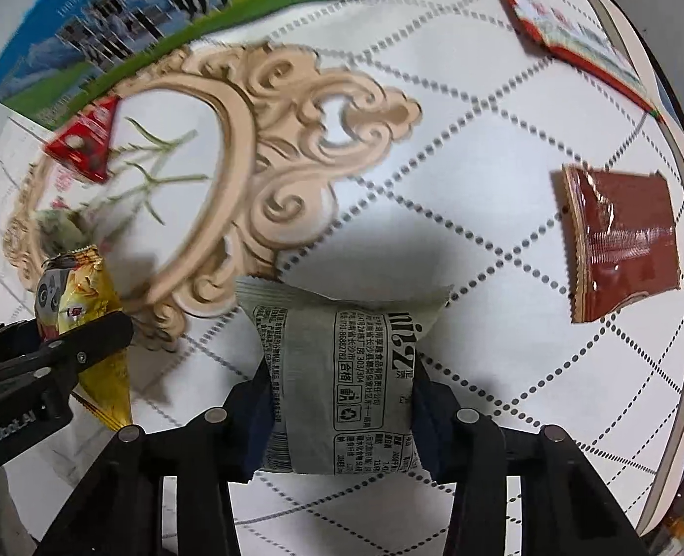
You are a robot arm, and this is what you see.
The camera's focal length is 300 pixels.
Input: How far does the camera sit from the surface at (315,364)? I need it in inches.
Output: 4.1
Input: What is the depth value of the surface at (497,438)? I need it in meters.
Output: 0.064
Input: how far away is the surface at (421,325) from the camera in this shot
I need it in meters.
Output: 0.118
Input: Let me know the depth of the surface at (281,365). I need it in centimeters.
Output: 10.3
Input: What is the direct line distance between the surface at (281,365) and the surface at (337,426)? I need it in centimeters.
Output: 3.0
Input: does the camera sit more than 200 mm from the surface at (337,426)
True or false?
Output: False.
